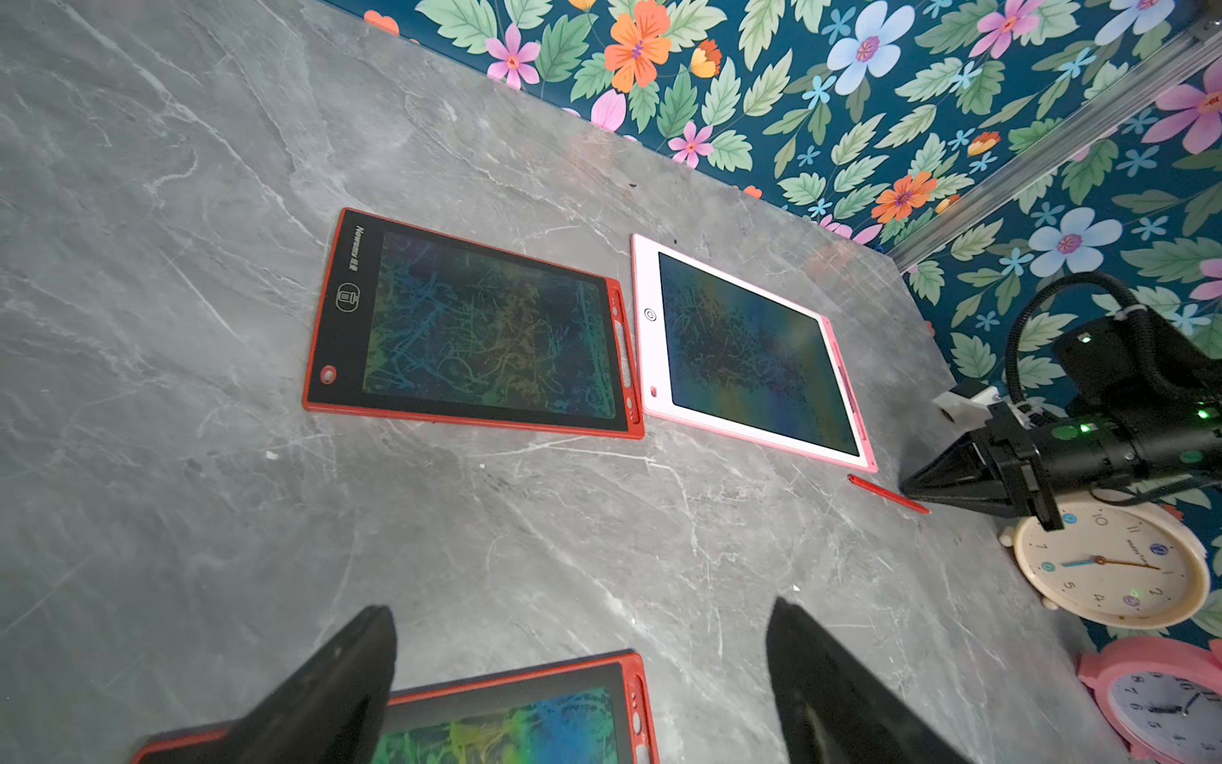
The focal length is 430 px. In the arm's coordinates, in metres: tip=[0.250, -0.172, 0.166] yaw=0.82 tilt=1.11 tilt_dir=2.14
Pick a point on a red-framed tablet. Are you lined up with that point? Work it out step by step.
Red-framed tablet: pixel (464, 332)
Where the gripper would land if it went straight down: (455, 656)
Error right in the picture ~ -0.026 m (measured parallel to the ground, though from here the point appears right of the landing spot)
Error up in the picture ~ 0.178 m
Picture right, in the arm's axes = (cos(yaw), sin(yaw)) = (cos(0.82), sin(0.82)) = (0.682, 0.731)
Picture up, in the arm's axes = (-sin(yaw), cos(yaw)) = (-0.731, 0.682)
Move = error right * picture right + error up * picture up = -0.026 * (0.682, 0.731) + 0.178 * (-0.731, 0.682) = (-0.148, 0.102) m
New position = tip + move = (0.250, -0.172) + (-0.148, 0.102) = (0.102, -0.070) m
Length of the move = sqrt((-0.148)**2 + 0.102**2) = 0.180 m
Lined up (within 0.02 m)? 0.180 >= 0.02, so no
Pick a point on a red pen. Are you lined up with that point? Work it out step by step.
Red pen: pixel (863, 484)
Where the gripper would land if it went straight down: (455, 656)
Error right in the picture ~ 0.366 m
Error up in the picture ~ 0.139 m
Picture right, in the arm's axes = (cos(yaw), sin(yaw)) = (cos(0.82), sin(0.82)) = (0.682, 0.731)
Picture up, in the arm's axes = (-sin(yaw), cos(yaw)) = (-0.731, 0.682)
Move = error right * picture right + error up * picture up = 0.366 * (0.682, 0.731) + 0.139 * (-0.731, 0.682) = (0.148, 0.362) m
New position = tip + move = (0.250, -0.172) + (0.148, 0.362) = (0.398, 0.190) m
Length of the move = sqrt(0.148**2 + 0.362**2) = 0.391 m
Lined up (within 0.02 m)? 0.391 >= 0.02, so no
